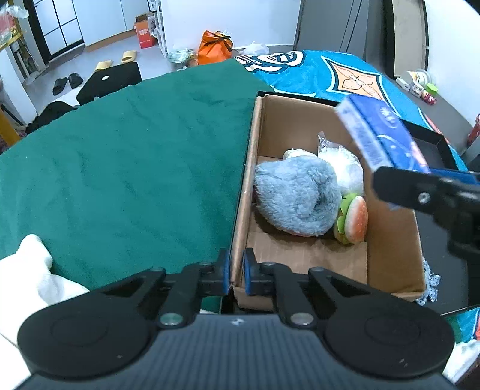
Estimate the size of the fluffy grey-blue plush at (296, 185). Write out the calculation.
Real size ≈ 7.1 cm
Endpoints: (293, 157), (303, 235)
Size in pixels = sqrt((303 - 293)^2 + (235 - 157)^2) = 79 px
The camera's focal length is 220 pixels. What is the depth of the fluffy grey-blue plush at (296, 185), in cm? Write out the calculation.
Depth = focal length * real size / size in pixels = 220 * 7.1 / 79 = 19.8 cm
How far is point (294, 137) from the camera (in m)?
0.250
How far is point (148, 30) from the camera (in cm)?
130.5
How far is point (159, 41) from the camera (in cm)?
126.4
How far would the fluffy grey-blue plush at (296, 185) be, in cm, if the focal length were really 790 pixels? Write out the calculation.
Depth = focal length * real size / size in pixels = 790 * 7.1 / 79 = 71.0 cm
